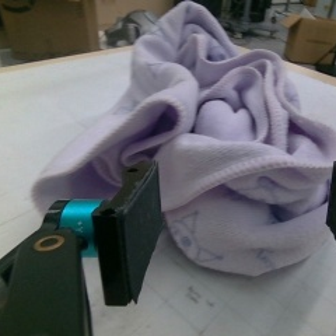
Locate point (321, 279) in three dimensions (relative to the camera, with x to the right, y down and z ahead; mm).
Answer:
(87, 64, 161)

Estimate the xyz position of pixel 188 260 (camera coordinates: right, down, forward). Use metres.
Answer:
(0.012, 0.053, 0.172)

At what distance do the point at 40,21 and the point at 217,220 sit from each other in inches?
91.30

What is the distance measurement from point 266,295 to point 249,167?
0.081 metres

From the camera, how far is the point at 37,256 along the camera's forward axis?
0.216ft

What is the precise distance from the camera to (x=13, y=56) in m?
2.221

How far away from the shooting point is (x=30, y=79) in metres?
0.370

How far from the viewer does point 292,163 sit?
0.111 m

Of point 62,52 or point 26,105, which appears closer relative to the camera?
point 26,105

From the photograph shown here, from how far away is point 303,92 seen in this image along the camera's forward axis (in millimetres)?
380

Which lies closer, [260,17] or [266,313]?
[266,313]

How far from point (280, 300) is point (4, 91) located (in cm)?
32.8

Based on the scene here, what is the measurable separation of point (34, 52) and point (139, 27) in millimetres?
757

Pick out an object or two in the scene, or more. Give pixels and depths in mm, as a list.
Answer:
- cloth [220, 160]: 124 mm

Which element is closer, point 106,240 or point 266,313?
point 106,240

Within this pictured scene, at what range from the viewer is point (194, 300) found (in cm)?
15.3

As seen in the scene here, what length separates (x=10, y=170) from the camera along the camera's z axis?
9.30 inches

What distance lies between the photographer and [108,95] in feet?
1.123
